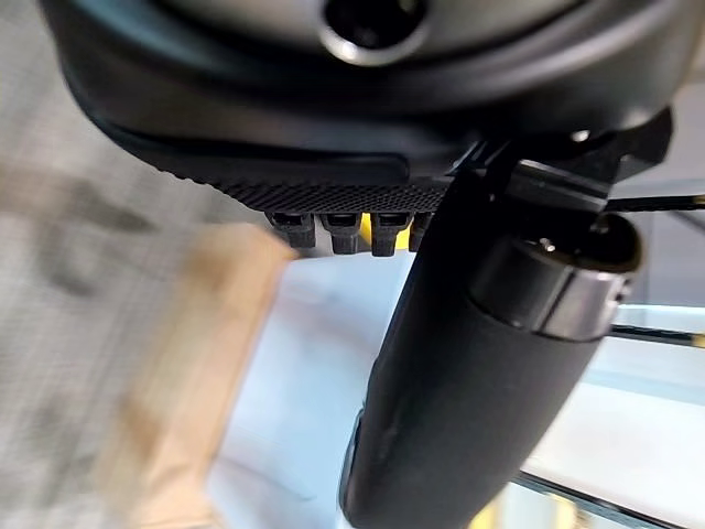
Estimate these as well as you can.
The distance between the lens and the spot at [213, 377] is 54.2 cm.
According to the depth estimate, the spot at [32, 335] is 49.6 cm from the camera.
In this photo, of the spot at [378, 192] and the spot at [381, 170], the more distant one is the spot at [378, 192].
